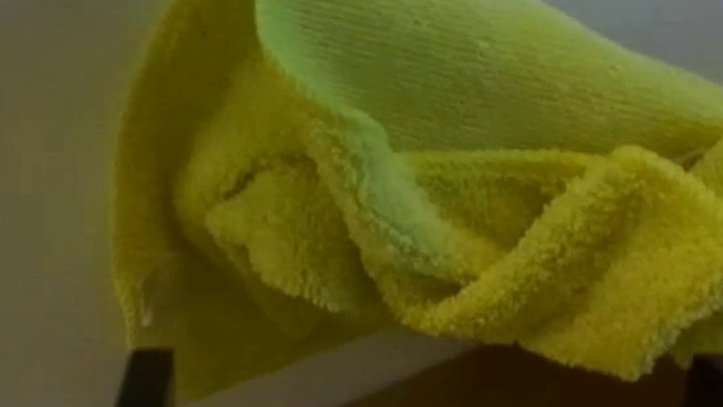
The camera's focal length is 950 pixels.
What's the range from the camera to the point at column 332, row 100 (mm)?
approximately 243 mm
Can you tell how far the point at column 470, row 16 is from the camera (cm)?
approximately 24.3 cm
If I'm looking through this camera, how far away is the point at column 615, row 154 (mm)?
approximately 238 mm
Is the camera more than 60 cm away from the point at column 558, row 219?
no
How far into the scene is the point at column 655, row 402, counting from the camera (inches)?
approximately 12.1 in
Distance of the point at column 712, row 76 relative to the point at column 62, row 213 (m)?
approximately 0.218 m
